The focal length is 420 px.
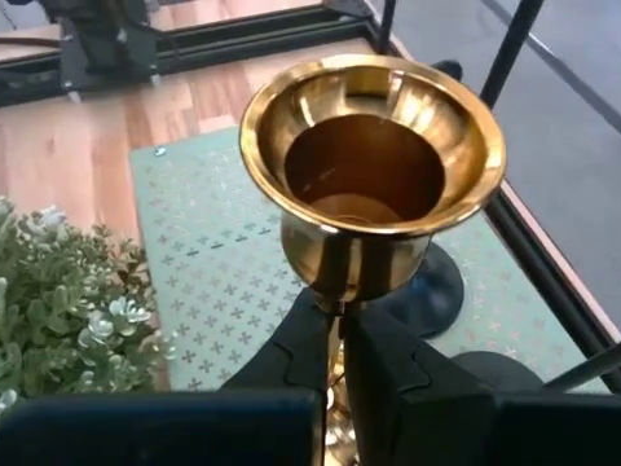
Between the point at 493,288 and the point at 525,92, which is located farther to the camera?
the point at 525,92

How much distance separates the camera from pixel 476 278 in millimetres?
256

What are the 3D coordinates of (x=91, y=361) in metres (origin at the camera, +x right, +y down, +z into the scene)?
(-0.104, 0.061, 0.194)

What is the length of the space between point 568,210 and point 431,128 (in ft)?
5.547

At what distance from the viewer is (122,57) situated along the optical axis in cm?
54.1

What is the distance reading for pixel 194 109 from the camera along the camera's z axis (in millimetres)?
540

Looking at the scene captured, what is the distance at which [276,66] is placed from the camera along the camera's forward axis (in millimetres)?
592

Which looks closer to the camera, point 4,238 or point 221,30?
point 4,238

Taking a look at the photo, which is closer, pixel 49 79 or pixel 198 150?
pixel 198 150

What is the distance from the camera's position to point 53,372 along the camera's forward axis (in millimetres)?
188

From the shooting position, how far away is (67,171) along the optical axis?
18.81 inches

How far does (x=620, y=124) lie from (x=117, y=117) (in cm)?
196.7

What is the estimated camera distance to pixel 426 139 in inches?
3.65

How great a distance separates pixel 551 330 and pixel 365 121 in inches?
8.08

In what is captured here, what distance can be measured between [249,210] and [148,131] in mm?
307

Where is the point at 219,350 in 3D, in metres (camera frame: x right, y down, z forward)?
(-0.050, 0.064, 0.229)

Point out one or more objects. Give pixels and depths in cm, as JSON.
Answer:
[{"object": "gold candle stick holder", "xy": [371, 154], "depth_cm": 9.9}]

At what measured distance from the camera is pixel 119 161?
48.9 cm
